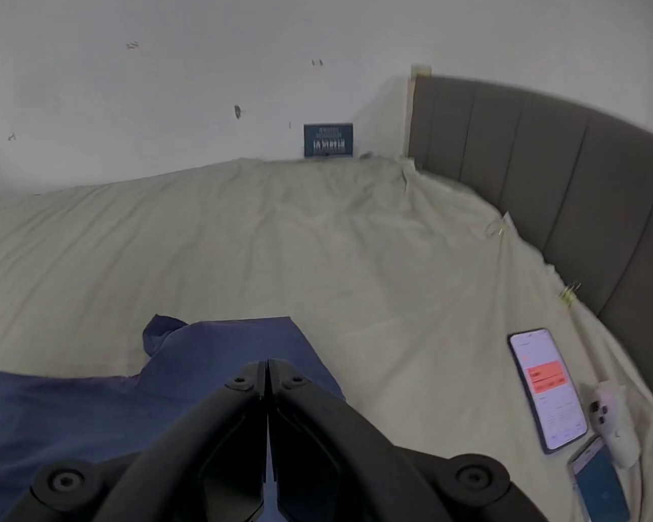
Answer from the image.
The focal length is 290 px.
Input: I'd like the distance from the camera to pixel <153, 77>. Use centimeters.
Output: 67.2 cm
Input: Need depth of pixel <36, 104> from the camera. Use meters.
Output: 0.551 m
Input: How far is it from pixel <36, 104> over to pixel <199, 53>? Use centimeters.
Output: 67.7 cm
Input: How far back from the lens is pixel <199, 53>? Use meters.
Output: 0.674 m
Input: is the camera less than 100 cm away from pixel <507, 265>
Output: Yes
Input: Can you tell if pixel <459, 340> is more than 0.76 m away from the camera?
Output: No
